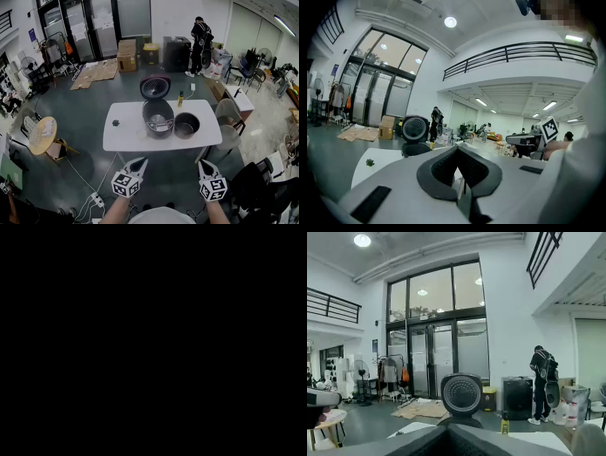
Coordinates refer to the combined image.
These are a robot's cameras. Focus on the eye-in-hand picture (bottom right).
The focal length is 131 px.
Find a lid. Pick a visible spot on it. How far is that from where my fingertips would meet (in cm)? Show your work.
Where the fingertips would meet: at (440, 421), depth ≈ 10.7 cm
Lid: at (461, 395), depth ≈ 80.6 cm
Forward = object depth − fingertip depth = 80.6 − 10.7 = 69.9 cm
Right of the fingertips ≈ 9.0 cm
Down from the fingertips ≈ 17.4 cm
Distance = √(forward² + right² + down²) = √(69.9² + 9.0² + 17.4²) = 72.6 cm
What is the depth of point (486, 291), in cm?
326.9
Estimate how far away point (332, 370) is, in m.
4.115
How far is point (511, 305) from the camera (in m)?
3.056
